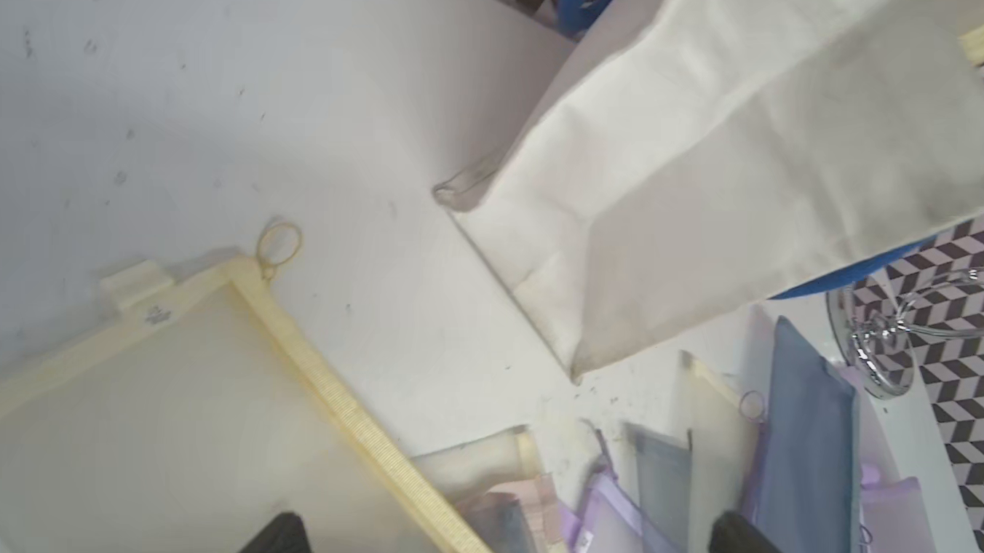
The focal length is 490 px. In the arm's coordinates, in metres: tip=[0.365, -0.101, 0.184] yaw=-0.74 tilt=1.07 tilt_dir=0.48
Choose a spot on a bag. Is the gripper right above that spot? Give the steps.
Bag: at (728, 132)
Spot straight below the gripper: (283, 532)
Error right in the image ≈ 0.126 m
Error up in the image ≈ 0.148 m
Image right, in the arm's axes = (cos(yaw), sin(yaw)) = (cos(-0.74), sin(-0.74)) = (0.738, -0.674)
Image up, in the arm's axes = (-sin(yaw), cos(yaw)) = (0.674, 0.738)
Move = error right × image right + error up × image up = 0.126 × (0.738, -0.674) + 0.148 × (0.674, 0.738) = (0.193, 0.024) m
New position = tip + move = (0.365, -0.101) + (0.193, 0.024) = (0.558, -0.077) m
Length of the move = √(0.193² + 0.024²) = 0.194 m
Lined up (within 0.02 m)? 0.194 ≥ 0.02, so no
